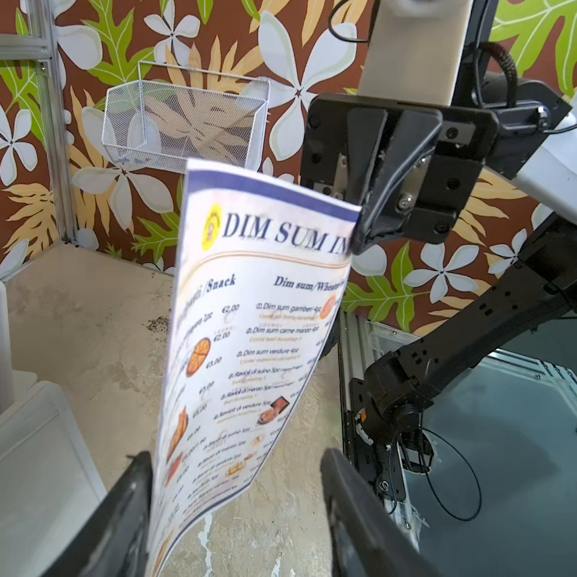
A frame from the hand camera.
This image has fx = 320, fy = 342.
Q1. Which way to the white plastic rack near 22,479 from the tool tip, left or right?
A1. Left, that's it.

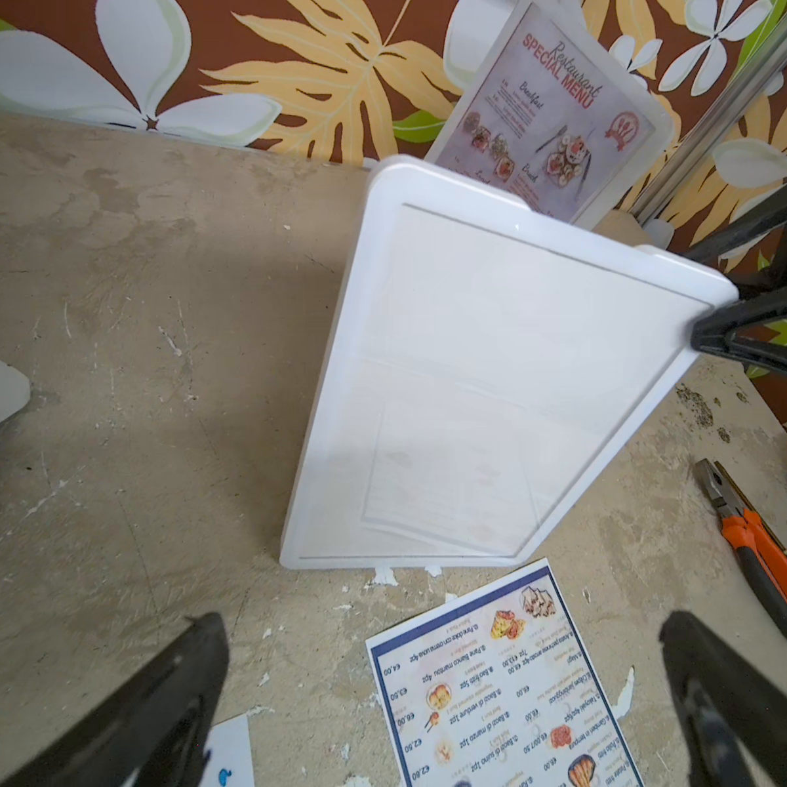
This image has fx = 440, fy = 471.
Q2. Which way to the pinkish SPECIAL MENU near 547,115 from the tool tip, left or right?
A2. Right, that's it.

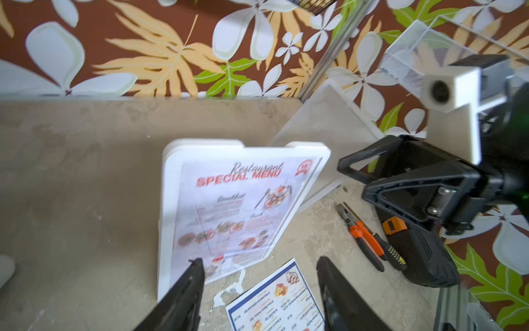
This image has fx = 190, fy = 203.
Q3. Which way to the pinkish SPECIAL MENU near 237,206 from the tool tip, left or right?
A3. Left, that's it.

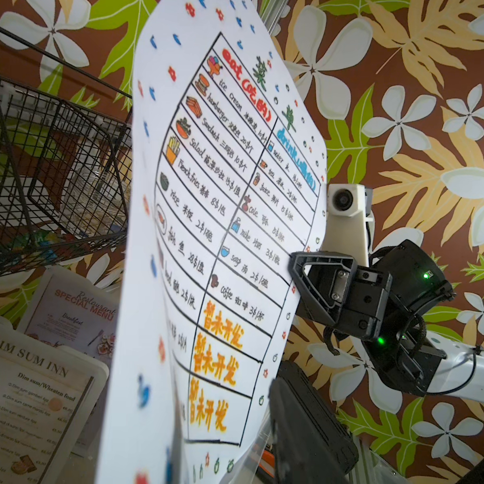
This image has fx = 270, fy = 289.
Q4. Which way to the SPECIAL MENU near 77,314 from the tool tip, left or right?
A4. Left, that's it.

